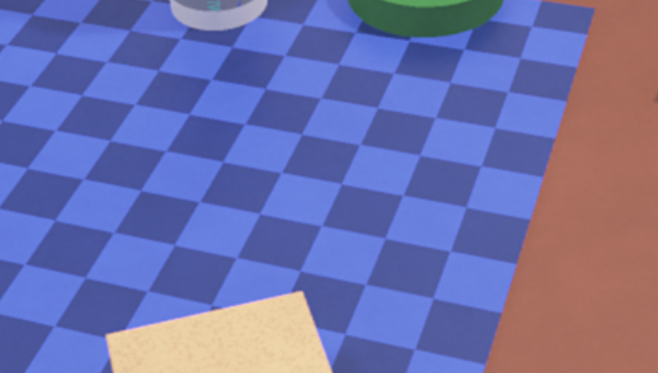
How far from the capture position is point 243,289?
0.684 meters

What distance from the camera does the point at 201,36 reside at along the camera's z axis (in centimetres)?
85.9

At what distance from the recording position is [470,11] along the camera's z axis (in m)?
0.843

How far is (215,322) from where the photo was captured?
23.72 inches

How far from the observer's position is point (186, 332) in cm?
59.8

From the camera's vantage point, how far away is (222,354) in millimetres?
588
